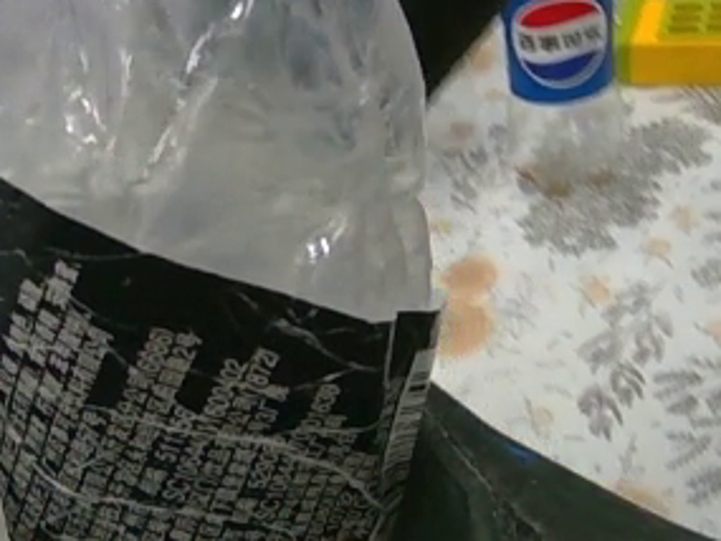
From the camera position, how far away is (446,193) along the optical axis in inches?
24.85

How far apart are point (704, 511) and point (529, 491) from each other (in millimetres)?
370

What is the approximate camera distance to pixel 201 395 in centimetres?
10.0

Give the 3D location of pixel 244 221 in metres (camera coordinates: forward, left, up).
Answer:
(0.097, 0.011, 0.005)

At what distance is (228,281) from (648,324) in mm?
452

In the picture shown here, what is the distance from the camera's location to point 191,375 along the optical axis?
0.099 meters

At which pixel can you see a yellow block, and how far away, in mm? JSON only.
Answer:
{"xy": [714, 39], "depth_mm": 656}

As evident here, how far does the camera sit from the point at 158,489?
10.4 cm

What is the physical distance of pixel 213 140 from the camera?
96 millimetres

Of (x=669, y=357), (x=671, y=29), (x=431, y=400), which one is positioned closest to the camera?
(x=431, y=400)

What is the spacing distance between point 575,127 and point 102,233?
0.519m

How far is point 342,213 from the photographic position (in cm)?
10.4

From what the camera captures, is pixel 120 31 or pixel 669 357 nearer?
pixel 120 31

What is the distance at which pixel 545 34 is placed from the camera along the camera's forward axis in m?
0.542

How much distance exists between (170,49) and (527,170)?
0.547 metres

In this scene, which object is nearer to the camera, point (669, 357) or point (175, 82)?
point (175, 82)

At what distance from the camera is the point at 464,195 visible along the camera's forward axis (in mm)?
628

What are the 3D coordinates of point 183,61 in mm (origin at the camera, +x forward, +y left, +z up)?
(96, 17, 21)
